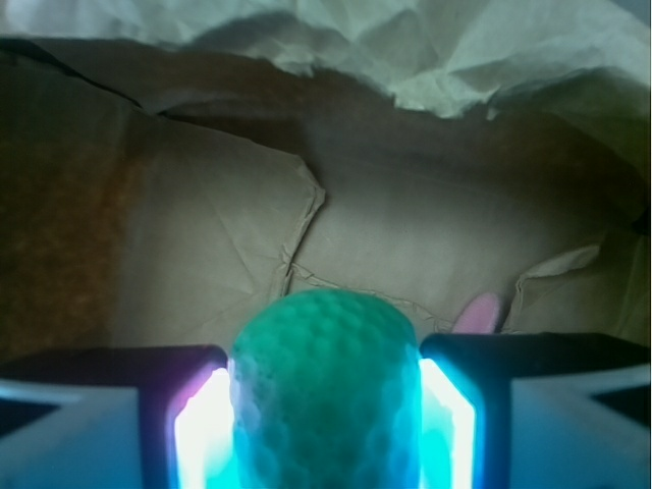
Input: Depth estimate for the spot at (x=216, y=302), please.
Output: 0.166 metres
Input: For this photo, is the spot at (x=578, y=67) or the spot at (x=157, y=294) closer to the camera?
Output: the spot at (x=578, y=67)
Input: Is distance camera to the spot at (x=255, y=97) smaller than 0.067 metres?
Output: no
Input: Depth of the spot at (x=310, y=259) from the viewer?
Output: 0.161 metres
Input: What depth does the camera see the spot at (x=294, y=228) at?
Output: 0.159 metres
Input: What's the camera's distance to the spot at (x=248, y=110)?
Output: 0.157 metres
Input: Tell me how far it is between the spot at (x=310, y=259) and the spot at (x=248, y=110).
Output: 0.076 metres
